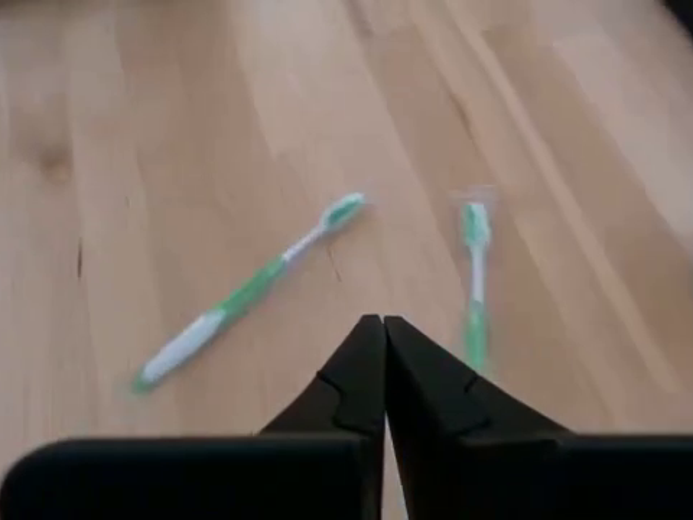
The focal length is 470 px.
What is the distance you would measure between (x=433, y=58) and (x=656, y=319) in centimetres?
24.0

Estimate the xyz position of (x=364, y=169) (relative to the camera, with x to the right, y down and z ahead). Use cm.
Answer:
(1.3, -6.3, 32.9)

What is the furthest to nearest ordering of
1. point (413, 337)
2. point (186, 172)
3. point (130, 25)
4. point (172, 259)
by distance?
point (130, 25)
point (186, 172)
point (172, 259)
point (413, 337)

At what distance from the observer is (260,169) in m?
0.333

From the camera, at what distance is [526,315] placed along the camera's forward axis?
0.939 feet

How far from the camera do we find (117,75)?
371mm

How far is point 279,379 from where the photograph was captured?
28.0 centimetres

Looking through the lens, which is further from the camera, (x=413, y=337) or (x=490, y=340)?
(x=490, y=340)

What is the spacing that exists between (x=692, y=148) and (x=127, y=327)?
397 millimetres

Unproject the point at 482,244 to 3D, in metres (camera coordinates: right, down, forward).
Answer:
(0.088, -0.010, 0.304)

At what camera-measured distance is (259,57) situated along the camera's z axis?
37.1cm

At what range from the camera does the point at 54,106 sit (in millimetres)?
364

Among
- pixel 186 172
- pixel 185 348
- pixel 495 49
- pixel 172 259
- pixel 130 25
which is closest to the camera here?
pixel 185 348

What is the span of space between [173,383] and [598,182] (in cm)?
30.4

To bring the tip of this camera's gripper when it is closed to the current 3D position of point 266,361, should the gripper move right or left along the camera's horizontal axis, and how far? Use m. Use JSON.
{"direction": "left", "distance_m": 0.058}

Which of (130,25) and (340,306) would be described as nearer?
(340,306)

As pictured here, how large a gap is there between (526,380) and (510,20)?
28.0 centimetres

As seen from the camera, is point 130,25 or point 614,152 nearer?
point 614,152

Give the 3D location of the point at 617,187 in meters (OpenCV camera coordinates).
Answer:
(0.182, -0.049, 0.315)

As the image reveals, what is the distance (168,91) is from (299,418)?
0.363 metres

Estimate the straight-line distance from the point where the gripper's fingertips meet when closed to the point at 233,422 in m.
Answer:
0.195

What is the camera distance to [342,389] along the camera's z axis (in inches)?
2.73

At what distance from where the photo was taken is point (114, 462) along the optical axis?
1.34 inches

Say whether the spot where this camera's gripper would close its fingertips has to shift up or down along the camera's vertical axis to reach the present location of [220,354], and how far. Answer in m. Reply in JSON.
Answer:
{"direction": "down", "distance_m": 0.040}

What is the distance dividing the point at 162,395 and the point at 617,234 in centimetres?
30.2

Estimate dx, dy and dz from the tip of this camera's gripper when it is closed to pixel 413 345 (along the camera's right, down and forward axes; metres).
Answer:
(0.003, -0.002, -0.022)

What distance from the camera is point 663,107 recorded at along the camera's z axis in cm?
33.5
